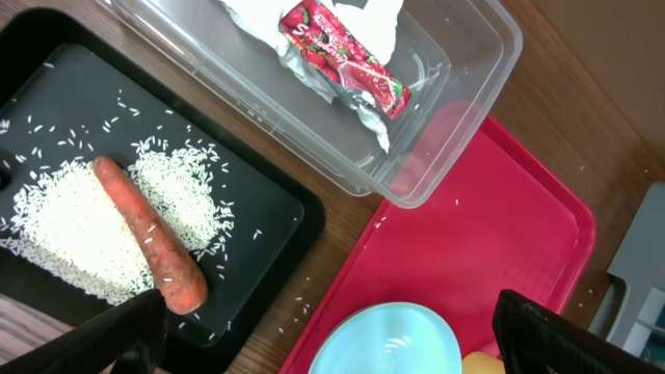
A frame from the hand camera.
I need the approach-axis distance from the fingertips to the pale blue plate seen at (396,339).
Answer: 18.9 cm
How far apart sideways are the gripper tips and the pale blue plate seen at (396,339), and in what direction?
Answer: right: 7.0 cm
